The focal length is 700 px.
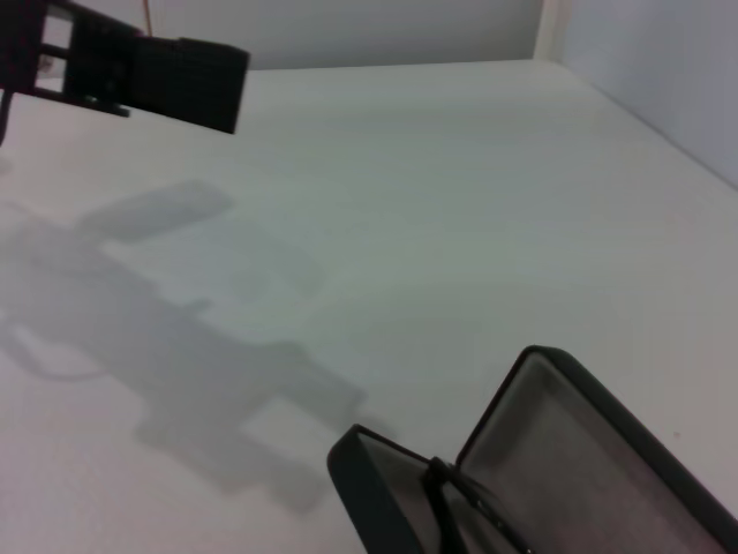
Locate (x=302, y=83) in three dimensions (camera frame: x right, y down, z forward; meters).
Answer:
(-0.072, -0.191, 0.685)

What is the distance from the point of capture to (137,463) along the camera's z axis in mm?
320

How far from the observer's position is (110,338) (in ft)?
1.266

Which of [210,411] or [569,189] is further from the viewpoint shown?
[569,189]

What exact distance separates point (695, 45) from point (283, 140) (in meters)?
0.355

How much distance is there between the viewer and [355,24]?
0.727m

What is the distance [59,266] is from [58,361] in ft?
0.284

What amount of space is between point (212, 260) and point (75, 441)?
0.500ft

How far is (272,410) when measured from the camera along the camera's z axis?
1.143 ft

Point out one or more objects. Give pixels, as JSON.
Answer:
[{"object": "case", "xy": [577, 451]}, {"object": "glasses", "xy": [468, 510]}]

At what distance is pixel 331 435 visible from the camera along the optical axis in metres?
0.337

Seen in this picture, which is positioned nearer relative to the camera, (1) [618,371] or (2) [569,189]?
(1) [618,371]

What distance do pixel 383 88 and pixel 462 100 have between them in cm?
8.0

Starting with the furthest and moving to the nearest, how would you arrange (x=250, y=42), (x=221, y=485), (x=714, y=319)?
(x=250, y=42) → (x=714, y=319) → (x=221, y=485)

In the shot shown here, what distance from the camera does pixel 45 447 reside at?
32.7cm

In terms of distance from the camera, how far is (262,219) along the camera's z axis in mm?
491

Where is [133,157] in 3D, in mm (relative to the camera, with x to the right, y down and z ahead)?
(-190, -95, 549)

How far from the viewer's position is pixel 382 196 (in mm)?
527
